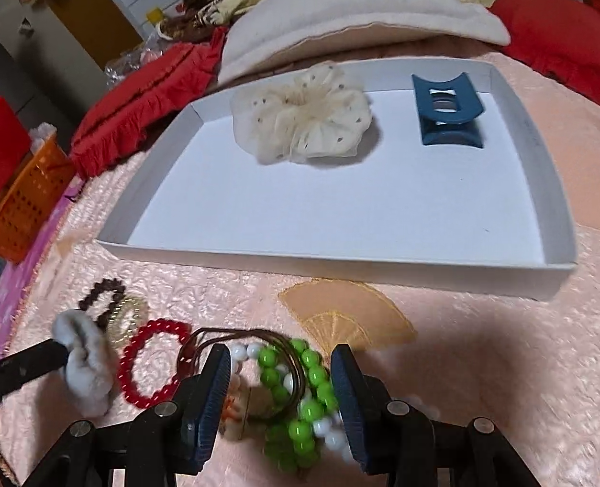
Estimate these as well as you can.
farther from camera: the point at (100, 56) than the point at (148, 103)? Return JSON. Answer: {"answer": true}
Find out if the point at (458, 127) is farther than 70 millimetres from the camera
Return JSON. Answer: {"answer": true}
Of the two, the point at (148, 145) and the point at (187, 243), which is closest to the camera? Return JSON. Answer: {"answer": "point at (187, 243)"}
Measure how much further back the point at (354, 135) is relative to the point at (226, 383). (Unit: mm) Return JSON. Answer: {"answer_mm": 89}
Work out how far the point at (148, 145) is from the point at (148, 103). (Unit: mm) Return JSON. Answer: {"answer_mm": 68}
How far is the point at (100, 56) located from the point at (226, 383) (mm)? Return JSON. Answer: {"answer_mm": 1633}
